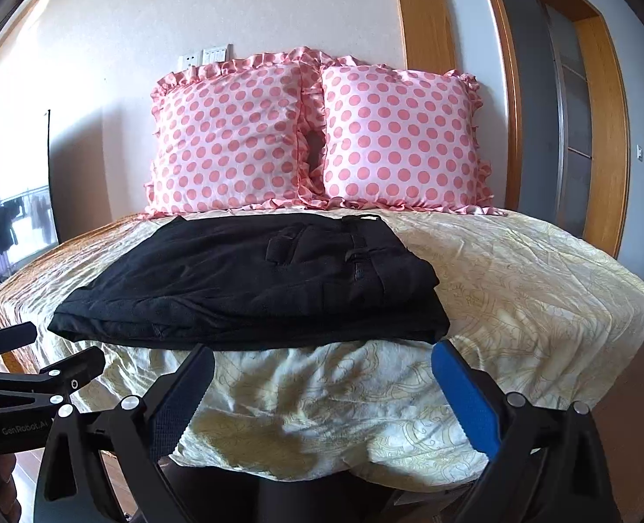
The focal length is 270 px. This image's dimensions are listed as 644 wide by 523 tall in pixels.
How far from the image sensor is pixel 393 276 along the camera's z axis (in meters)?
0.15

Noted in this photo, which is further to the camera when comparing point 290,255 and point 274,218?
point 274,218

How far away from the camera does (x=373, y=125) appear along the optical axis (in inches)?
20.70

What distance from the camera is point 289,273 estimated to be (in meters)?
0.18

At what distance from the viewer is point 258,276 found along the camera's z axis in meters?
0.19

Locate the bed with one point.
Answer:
(519, 290)

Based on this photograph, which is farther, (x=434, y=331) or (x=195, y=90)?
(x=195, y=90)

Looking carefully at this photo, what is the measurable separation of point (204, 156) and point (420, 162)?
0.50 metres

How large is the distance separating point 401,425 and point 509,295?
15.4 centimetres

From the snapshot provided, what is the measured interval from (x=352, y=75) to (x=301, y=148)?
0.23 metres

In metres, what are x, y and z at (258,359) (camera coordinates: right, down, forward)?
(-0.040, 0.061, 0.157)

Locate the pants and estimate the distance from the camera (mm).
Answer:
(259, 281), 180 mm

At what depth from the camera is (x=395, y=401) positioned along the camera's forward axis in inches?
6.63

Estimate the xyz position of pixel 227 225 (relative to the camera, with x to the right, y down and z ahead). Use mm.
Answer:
(-117, -45, 320)

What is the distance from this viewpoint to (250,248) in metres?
0.23

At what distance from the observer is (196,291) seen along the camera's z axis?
0.544 ft

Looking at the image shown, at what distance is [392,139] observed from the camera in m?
0.52

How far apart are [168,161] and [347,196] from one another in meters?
0.47
